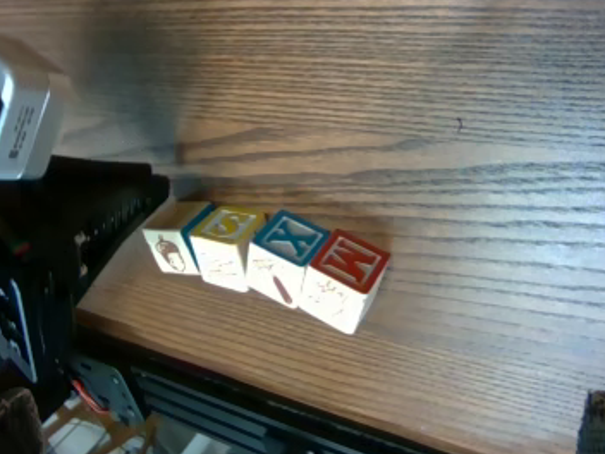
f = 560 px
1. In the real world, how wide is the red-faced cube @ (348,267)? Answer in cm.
3.2
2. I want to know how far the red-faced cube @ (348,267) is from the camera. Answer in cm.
25.4
